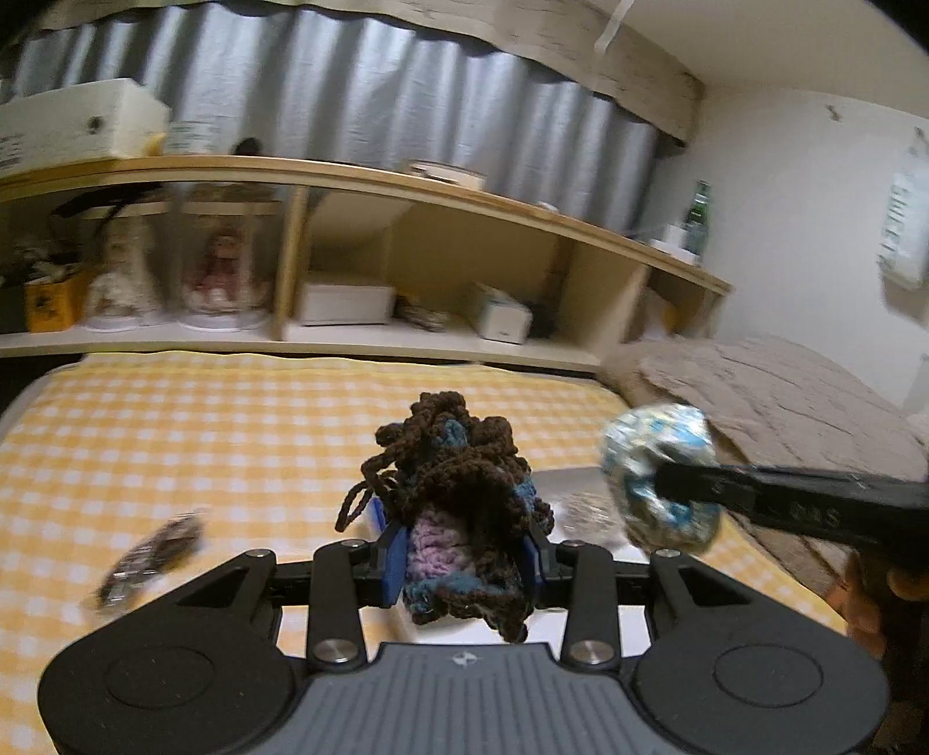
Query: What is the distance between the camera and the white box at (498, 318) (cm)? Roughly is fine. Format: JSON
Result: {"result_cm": 87}
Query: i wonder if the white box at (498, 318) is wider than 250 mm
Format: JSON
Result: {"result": false}
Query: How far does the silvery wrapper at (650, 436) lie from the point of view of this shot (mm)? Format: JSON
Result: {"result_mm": 209}
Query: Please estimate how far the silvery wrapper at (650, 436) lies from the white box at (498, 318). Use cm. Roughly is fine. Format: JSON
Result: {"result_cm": 69}
